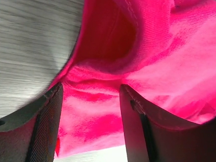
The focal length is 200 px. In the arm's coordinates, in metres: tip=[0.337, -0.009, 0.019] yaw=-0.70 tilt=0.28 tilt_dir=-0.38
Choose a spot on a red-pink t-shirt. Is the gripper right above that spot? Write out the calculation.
Red-pink t-shirt: pixel (195, 51)
Where the gripper would land: (92, 86)
Gap right in the image ≈ 0.082 m
Gap up in the image ≈ 0.018 m
Image right, in the arm's axes = (cos(yaw), sin(yaw)) = (cos(-0.70), sin(-0.70)) = (0.765, -0.644)
Image up, in the arm's axes = (-sin(yaw), cos(yaw)) = (0.644, 0.765)
Move = gap right · image right + gap up · image up = 0.082 · (0.765, -0.644) + 0.018 · (0.644, 0.765) = (0.074, -0.039) m
New position = tip + move = (0.337, -0.009) + (0.074, -0.039) = (0.411, -0.048) m
Distance to move = √(0.074² + (-0.039)²) = 0.084 m
Lined up (within 0.02 m)? 0.084 ≥ 0.02, so no
